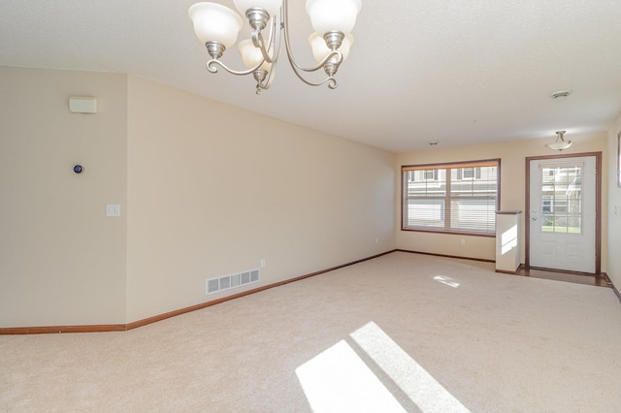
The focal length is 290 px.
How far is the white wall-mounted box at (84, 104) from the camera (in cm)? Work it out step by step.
Edges: (68, 104), (97, 105)
Real size ~ 26.8 cm
Size in the image = sqrt((97 - 68)**2 + (105 - 104)**2) = 29 px
Depth = focal length * real size / size in the image = 290 * 26.8 / 29 = 268.0 cm
